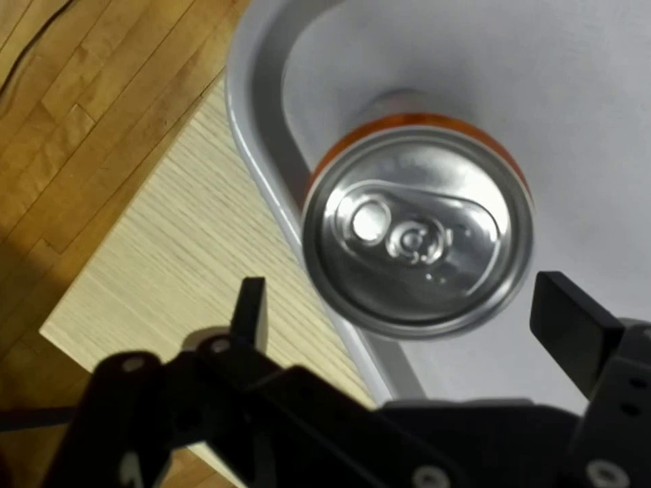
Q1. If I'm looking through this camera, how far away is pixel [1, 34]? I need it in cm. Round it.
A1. 96 cm

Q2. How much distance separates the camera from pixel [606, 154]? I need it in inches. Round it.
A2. 8 in

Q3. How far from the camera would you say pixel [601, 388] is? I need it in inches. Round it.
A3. 4 in

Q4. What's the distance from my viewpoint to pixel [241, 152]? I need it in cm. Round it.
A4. 21 cm

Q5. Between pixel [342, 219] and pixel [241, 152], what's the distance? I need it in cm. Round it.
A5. 10 cm

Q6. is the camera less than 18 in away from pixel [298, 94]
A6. Yes

